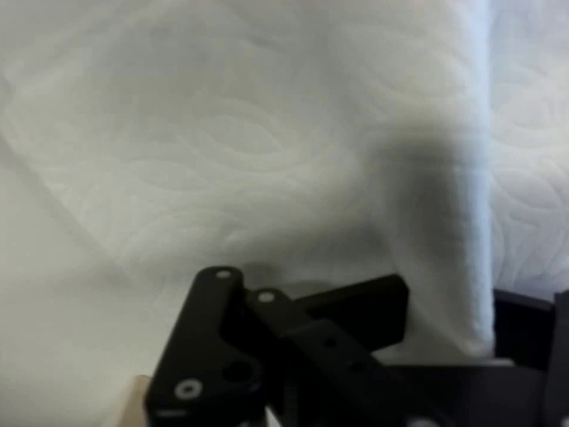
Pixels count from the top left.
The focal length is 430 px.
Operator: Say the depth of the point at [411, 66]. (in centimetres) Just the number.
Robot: 11
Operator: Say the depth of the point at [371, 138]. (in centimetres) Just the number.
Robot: 12
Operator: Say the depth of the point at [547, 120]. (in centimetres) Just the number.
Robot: 13
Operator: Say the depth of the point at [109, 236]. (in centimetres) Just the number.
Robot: 14
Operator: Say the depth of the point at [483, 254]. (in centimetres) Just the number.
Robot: 12
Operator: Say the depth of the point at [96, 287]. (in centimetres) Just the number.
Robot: 15
